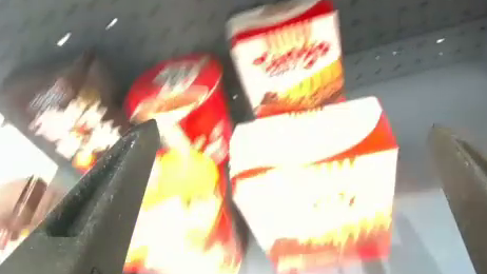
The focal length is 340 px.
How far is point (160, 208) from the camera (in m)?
0.25
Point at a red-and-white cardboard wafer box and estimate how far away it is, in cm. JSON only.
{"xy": [313, 157], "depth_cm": 20.4}
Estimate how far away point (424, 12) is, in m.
0.37
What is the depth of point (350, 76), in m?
0.42
